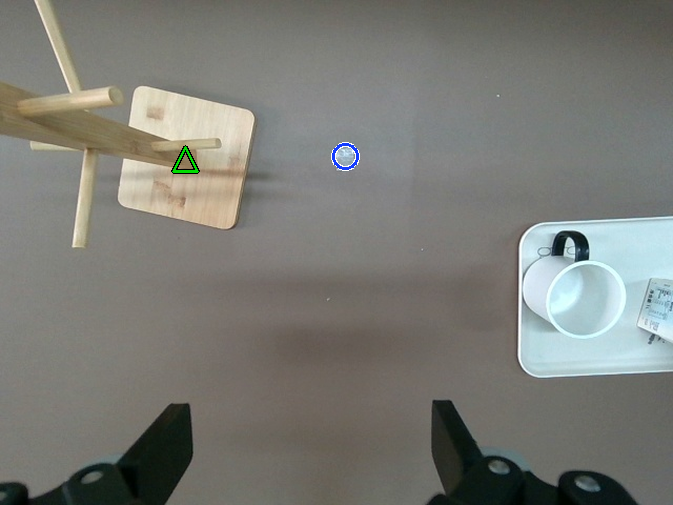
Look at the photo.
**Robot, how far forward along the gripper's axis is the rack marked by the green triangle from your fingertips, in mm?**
348 mm

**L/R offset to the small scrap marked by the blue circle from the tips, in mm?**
Right by 17 mm

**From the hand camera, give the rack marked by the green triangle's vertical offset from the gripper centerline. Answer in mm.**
Up by 152 mm

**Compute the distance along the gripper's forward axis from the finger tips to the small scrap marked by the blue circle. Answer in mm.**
390 mm

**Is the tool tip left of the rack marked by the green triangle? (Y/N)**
N

